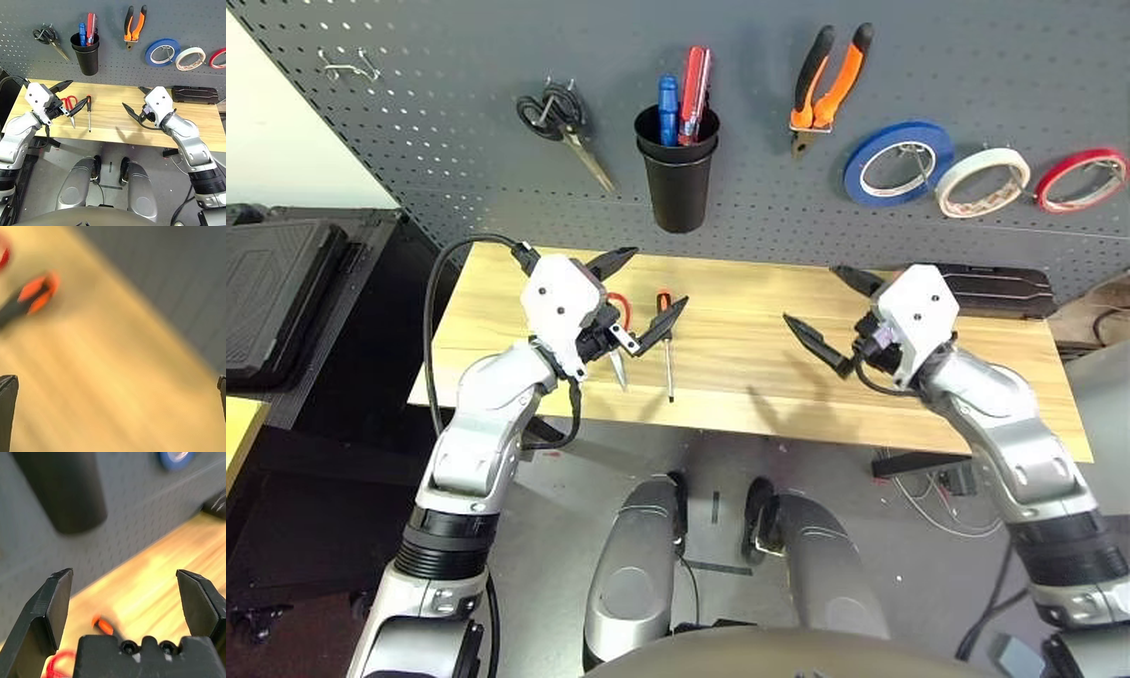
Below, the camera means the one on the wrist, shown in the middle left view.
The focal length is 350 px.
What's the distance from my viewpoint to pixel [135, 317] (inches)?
15.3
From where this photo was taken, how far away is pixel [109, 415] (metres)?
0.310
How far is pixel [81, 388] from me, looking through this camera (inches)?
12.7
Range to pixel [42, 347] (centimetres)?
34.2
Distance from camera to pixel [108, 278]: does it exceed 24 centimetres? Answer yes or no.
yes
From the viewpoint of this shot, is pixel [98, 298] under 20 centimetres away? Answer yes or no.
no
